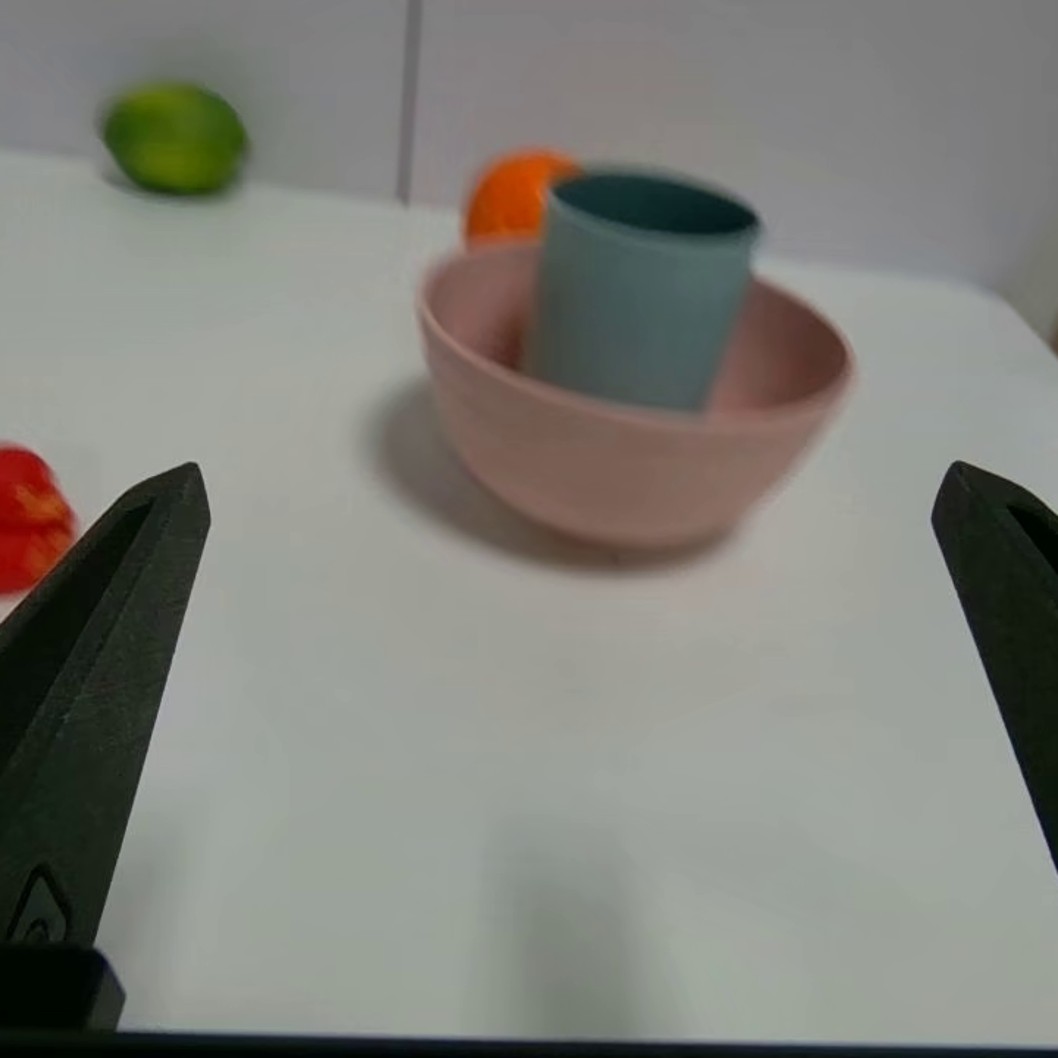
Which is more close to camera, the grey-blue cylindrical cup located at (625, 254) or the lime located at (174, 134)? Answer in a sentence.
In the depth comparison of the grey-blue cylindrical cup located at (625, 254) and the lime located at (174, 134), the closer one is the grey-blue cylindrical cup.
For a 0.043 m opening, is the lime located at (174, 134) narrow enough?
no
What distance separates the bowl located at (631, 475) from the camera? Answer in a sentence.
The bowl located at (631, 475) sits 28.6 cm from the camera.
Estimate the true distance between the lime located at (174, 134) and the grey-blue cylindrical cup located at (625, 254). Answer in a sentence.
Taking depth into account, the lime located at (174, 134) and the grey-blue cylindrical cup located at (625, 254) are 38.6 cm apart.
